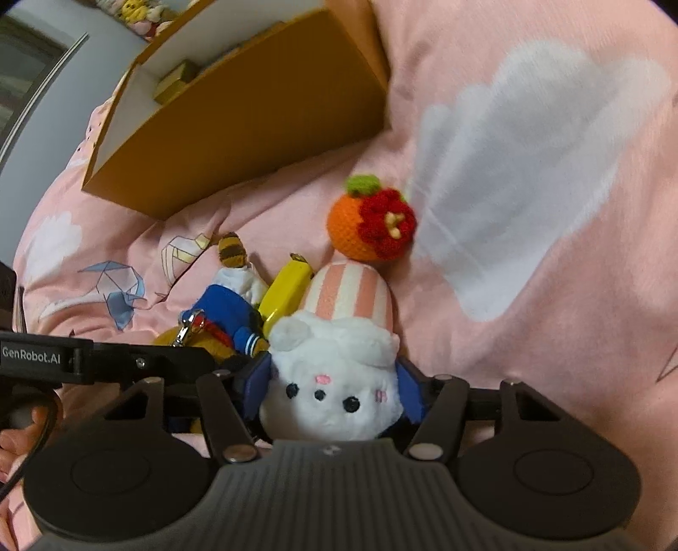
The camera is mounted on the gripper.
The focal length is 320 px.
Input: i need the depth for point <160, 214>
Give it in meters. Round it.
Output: approximately 0.32 m
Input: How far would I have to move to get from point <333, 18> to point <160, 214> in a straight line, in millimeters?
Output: approximately 291 mm
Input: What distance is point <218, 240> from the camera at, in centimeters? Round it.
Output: approximately 28 cm
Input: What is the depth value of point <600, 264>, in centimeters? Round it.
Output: approximately 7 cm
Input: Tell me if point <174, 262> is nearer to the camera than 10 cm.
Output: no
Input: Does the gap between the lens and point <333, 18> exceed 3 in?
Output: yes
